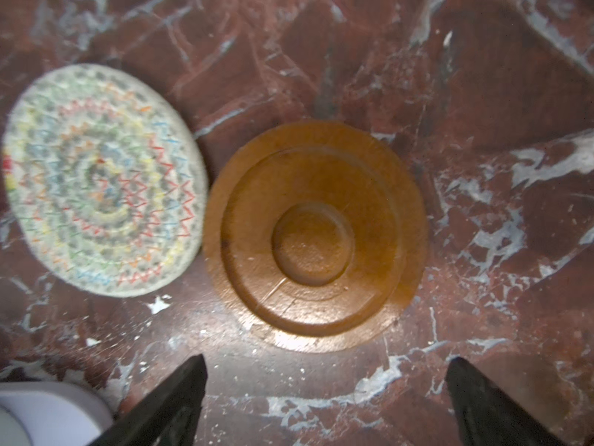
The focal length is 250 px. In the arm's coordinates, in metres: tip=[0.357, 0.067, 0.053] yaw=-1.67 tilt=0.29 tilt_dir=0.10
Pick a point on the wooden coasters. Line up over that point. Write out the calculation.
Wooden coasters: pixel (315, 231)
Going straight down, the gripper lands at: (323, 314)
Error right in the image: about -0.005 m
Error up in the image: about 0.041 m
Image right, in the arm's axes = (cos(yaw), sin(yaw)) = (cos(-1.67), sin(-1.67)) = (-0.099, -0.995)
Image up, in the arm's axes = (-sin(yaw), cos(yaw)) = (0.995, -0.099)
Move = error right * image right + error up * image up = -0.005 * (-0.099, -0.995) + 0.041 * (0.995, -0.099) = (0.041, 0.001) m
Goal = tip + move = (0.357, 0.067) + (0.041, 0.001) = (0.398, 0.068) m
Distance to move = sqrt(0.041^2 + 0.001^2) = 0.041 m
Lined up to begin with (within 0.02 m)? 0.041 >= 0.02, so no
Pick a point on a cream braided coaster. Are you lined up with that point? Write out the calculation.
Cream braided coaster: pixel (103, 177)
Going straight down, the gripper lands at: (323, 314)
Error right in the image: about -0.109 m
Error up in the image: about 0.066 m
Image right, in the arm's axes = (cos(yaw), sin(yaw)) = (cos(-1.67), sin(-1.67)) = (-0.099, -0.995)
Image up, in the arm's axes = (-sin(yaw), cos(yaw)) = (0.995, -0.099)
Move = error right * image right + error up * image up = -0.109 * (-0.099, -0.995) + 0.066 * (0.995, -0.099) = (0.076, 0.102) m
Goal = tip + move = (0.357, 0.067) + (0.076, 0.102) = (0.433, 0.169) m
Distance to move = sqrt(0.076^2 + 0.102^2) = 0.127 m
Lined up (within 0.02 m)? 0.127 >= 0.02, so no
